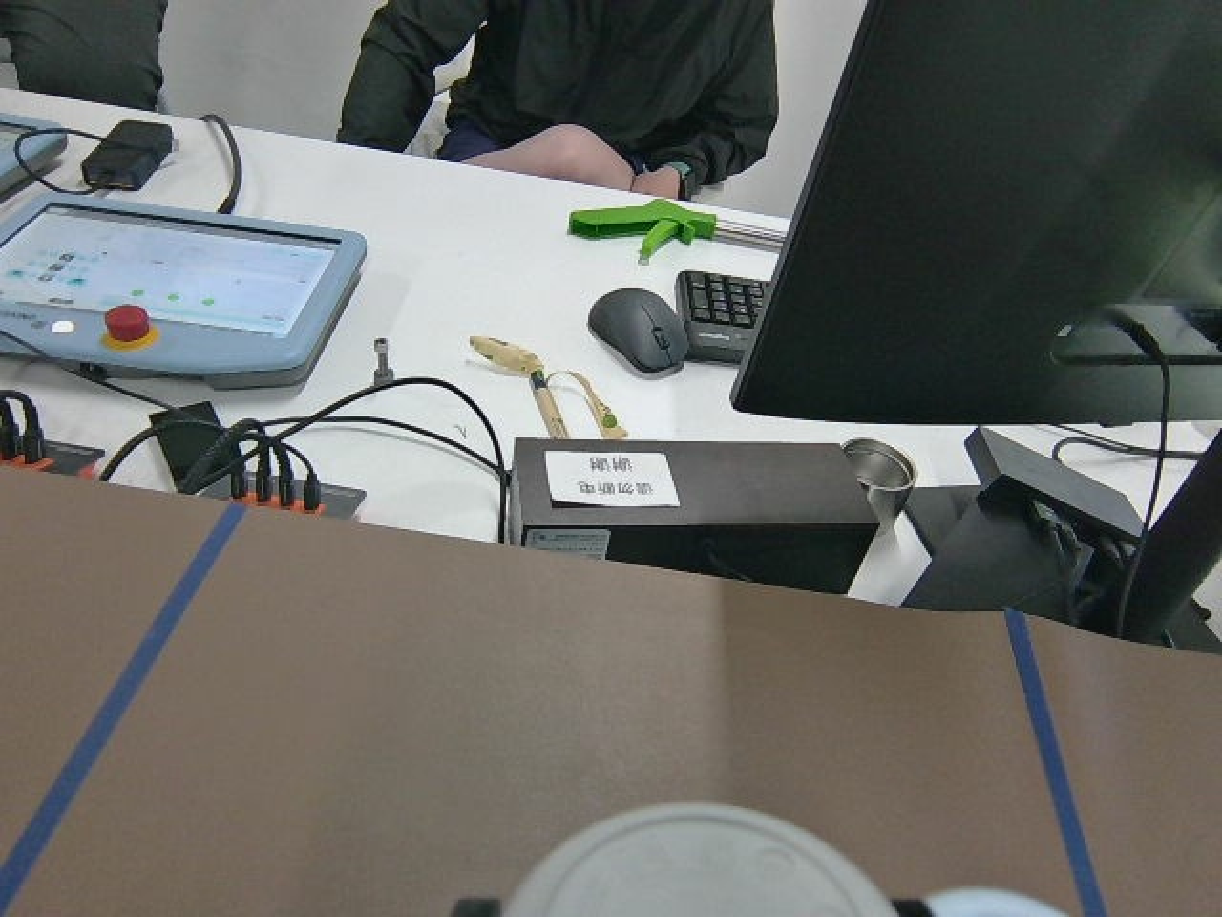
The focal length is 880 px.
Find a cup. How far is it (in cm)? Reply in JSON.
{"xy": [884, 472], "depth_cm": 64.0}
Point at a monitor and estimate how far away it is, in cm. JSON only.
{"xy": [1012, 190], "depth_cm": 42.2}
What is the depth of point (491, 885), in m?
0.322
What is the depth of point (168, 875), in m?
0.308
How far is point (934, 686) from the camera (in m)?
0.418
